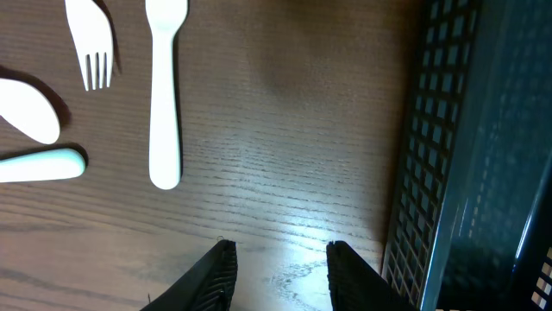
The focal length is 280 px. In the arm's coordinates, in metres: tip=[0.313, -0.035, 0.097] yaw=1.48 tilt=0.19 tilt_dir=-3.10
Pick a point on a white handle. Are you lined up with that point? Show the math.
White handle: at (54, 164)
Where the gripper would land: (280, 163)
Offset right in the picture ≈ -0.162 m
Offset up in the picture ≈ -0.003 m
Picture right, in the arm's axes = (cos(yaw), sin(yaw)) = (cos(1.48), sin(1.48)) = (0.091, 0.996)
Picture up, in the arm's axes = (-sin(yaw), cos(yaw)) = (-0.996, 0.091)
Move = offset right × picture right + offset up × picture up = -0.162 × (0.091, 0.996) + (-0.003) × (-0.996, 0.091) = (-0.012, -0.162) m
Target = tip + move = (0.313, -0.035) + (-0.012, -0.162) = (0.301, -0.197) m
Distance to move = √((-0.012)² + (-0.162)²) = 0.162 m
Lined up (within 0.02 m)? 0.162 ≥ 0.02, so no
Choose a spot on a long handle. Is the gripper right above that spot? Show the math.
Long handle: at (164, 138)
Where the gripper would land: (280, 163)
Offset right in the picture ≈ -0.080 m
Offset up in the picture ≈ 0.018 m
Picture right, in the arm's axes = (cos(yaw), sin(yaw)) = (cos(1.48), sin(1.48)) = (0.091, 0.996)
Picture up, in the arm's axes = (-sin(yaw), cos(yaw)) = (-0.996, 0.091)
Move = offset right × picture right + offset up × picture up = -0.080 × (0.091, 0.996) + 0.018 × (-0.996, 0.091) = (-0.025, -0.078) m
Target = tip + move = (0.313, -0.035) + (-0.025, -0.078) = (0.288, -0.113) m
Distance to move = √((-0.025)² + (-0.078)²) = 0.082 m
Lined up (within 0.02 m)? 0.082 ≥ 0.02, so no
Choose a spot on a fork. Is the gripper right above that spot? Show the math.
Fork: at (89, 22)
Where the gripper would land: (280, 163)
Offset right in the picture ≈ -0.122 m
Offset up in the picture ≈ 0.091 m
Picture right, in the arm's axes = (cos(yaw), sin(yaw)) = (cos(1.48), sin(1.48)) = (0.091, 0.996)
Picture up, in the arm's axes = (-sin(yaw), cos(yaw)) = (-0.996, 0.091)
Move = offset right × picture right + offset up × picture up = -0.122 × (0.091, 0.996) + 0.091 × (-0.996, 0.091) = (-0.102, -0.113) m
Target = tip + move = (0.313, -0.035) + (-0.102, -0.113) = (0.211, -0.148) m
Distance to move = √((-0.102)² + (-0.113)²) = 0.152 m
Lined up (within 0.02 m)? 0.152 ≥ 0.02, so no
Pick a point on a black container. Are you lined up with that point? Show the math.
Black container: at (470, 232)
Where the gripper would land: (280, 163)
Offset right in the picture ≈ 0.142 m
Offset up in the picture ≈ -0.049 m
Picture right, in the arm's axes = (cos(yaw), sin(yaw)) = (cos(1.48), sin(1.48)) = (0.091, 0.996)
Picture up, in the arm's axes = (-sin(yaw), cos(yaw)) = (-0.996, 0.091)
Move = offset right × picture right + offset up × picture up = 0.142 × (0.091, 0.996) + (-0.049) × (-0.996, 0.091) = (0.062, 0.137) m
Target = tip + move = (0.313, -0.035) + (0.062, 0.137) = (0.375, 0.102) m
Distance to move = √(0.062² + 0.137²) = 0.150 m
Lined up (within 0.02 m)? 0.150 ≥ 0.02, so no
